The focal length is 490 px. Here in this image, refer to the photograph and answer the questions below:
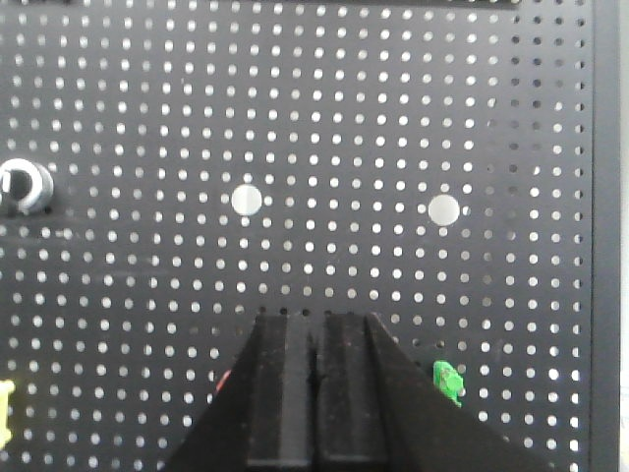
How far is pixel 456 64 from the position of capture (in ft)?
1.19

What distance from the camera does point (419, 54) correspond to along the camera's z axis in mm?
361

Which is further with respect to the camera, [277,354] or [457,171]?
[457,171]

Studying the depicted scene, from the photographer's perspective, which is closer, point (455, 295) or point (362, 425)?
point (362, 425)

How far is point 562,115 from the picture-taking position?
0.36m

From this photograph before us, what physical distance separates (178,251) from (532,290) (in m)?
0.25

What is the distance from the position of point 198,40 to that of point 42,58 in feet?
0.37

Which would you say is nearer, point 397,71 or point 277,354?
point 277,354

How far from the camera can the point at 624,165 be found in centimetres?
36.0

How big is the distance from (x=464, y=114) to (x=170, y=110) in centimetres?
21.5

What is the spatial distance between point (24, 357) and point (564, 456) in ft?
1.26

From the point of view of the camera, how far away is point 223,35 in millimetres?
361

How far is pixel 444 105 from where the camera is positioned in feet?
1.18

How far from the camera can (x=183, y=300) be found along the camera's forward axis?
1.144 ft

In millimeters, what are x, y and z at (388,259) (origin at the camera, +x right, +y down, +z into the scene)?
(54, 27, 348)

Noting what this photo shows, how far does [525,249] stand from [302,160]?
172mm

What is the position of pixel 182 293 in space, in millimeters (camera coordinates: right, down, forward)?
(-94, 52, 349)

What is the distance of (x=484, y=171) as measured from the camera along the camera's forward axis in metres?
0.35

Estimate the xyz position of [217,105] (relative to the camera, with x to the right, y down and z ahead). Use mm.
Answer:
(-70, -85, 357)

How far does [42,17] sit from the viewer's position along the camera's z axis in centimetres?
36.2

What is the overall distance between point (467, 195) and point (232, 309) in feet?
0.62
